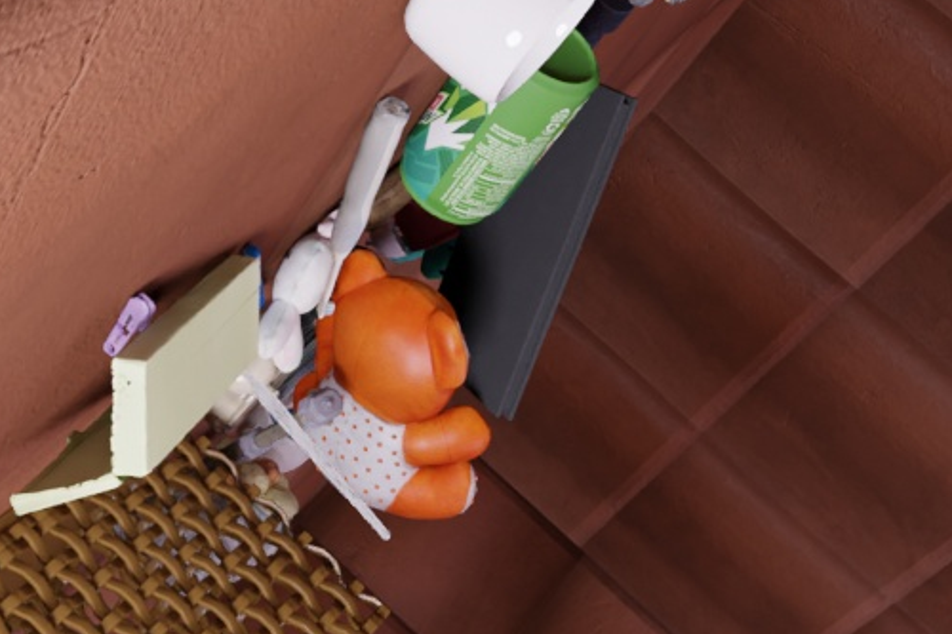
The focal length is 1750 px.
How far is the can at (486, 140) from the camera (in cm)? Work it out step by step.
Edge pixels: (576, 30), (427, 212)
Actual size across the line of sight ~ 16.1 cm
Size in the image = sqrt((576 - 427)**2 + (212 - 30)**2) = 235 px
Distance from the camera = focal length * actual size / size in the image = 1750 * 16.1 / 235 = 119.9 cm
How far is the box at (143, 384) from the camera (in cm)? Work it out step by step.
Edge pixels: (260, 266), (19, 515)
Actual size across the line of sight ~ 19.3 cm
Size in the image = sqrt((260 - 19)**2 + (515 - 266)**2) = 347 px
Distance from the camera = focal length * actual size / size in the image = 1750 * 19.3 / 347 = 97.3 cm
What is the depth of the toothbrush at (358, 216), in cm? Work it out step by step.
Edge pixels: (397, 96), (319, 310)
Actual size across the line of sight ~ 14.6 cm
Size in the image = sqrt((397 - 319)**2 + (310 - 96)**2) = 228 px
Distance from the camera = focal length * actual size / size in the image = 1750 * 14.6 / 228 = 112.1 cm
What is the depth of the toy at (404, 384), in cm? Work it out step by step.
Edge pixels: (372, 252), (373, 510)
Actual size across the line of sight ~ 17.9 cm
Size in the image = sqrt((373 - 372)**2 + (510 - 252)**2) = 258 px
Distance from the camera = focal length * actual size / size in the image = 1750 * 17.9 / 258 = 121.4 cm
